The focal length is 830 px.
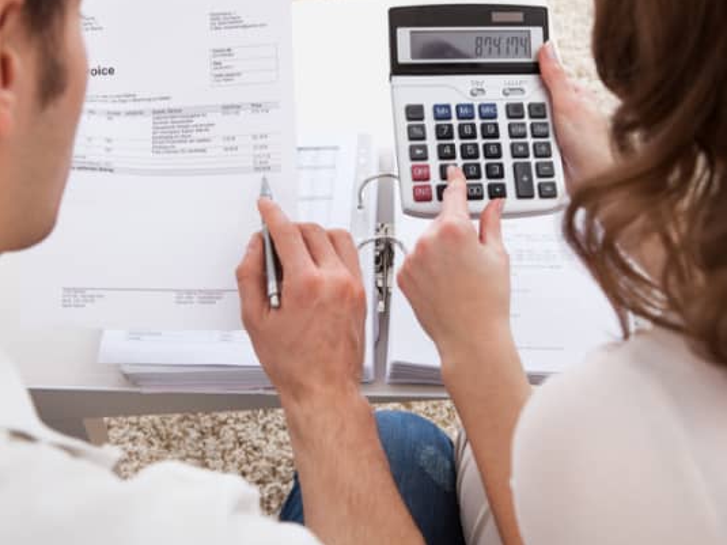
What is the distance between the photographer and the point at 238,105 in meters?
0.57

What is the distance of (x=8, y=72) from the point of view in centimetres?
36

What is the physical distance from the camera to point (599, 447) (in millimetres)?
345

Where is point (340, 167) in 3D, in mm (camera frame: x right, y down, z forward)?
(-18, -83, 658)

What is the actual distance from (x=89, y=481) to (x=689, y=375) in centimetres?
24

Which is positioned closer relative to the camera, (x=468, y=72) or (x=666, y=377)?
(x=666, y=377)

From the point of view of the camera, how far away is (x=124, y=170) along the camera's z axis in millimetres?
580

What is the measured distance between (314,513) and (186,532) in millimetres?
199

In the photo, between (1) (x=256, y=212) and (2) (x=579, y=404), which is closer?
(2) (x=579, y=404)

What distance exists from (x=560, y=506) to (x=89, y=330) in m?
0.38

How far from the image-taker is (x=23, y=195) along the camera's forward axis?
0.41 meters

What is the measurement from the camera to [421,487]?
0.63 metres

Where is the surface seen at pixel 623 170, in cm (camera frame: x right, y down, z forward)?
(12, -5, 39)

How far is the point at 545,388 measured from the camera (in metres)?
0.37

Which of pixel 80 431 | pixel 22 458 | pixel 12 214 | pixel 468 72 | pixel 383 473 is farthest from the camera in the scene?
pixel 80 431

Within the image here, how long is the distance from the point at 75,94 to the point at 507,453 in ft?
1.04

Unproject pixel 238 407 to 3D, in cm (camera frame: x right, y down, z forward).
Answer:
(-9, 10, 61)

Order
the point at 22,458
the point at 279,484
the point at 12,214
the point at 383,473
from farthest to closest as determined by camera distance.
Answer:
the point at 279,484 → the point at 383,473 → the point at 12,214 → the point at 22,458

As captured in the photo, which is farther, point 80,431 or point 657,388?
point 80,431

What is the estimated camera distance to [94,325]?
0.56m

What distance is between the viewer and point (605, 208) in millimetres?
397

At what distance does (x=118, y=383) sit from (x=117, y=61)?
9.0 inches

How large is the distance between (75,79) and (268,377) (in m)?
0.24
